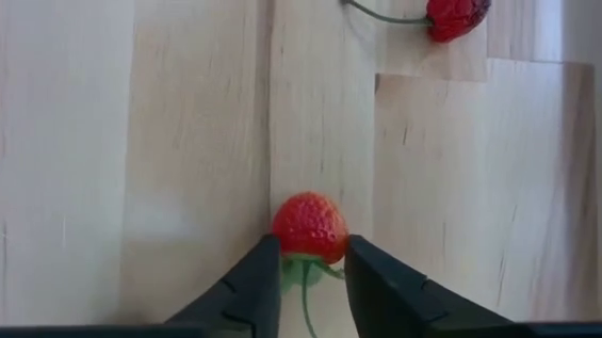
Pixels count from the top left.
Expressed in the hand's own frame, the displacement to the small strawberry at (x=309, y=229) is 0.4 centimeters to the left, 0.6 centimeters up and 0.2 centimeters forward.
